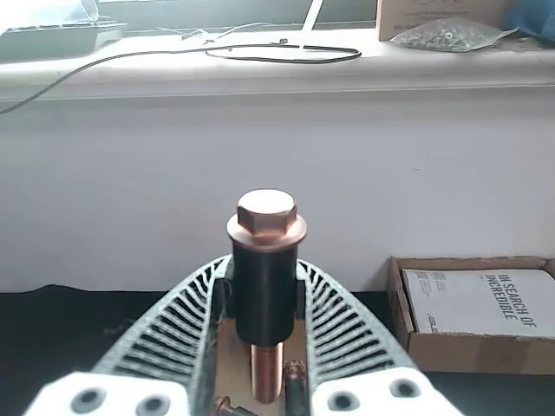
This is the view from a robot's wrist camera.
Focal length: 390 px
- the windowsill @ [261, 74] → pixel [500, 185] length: 9.9 inches
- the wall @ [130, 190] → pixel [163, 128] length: 3.1 inches
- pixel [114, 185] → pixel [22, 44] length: 7.0 inches
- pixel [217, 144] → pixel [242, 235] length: 11.2 inches
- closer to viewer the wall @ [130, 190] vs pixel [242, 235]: pixel [242, 235]
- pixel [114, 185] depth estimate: 16.4 inches
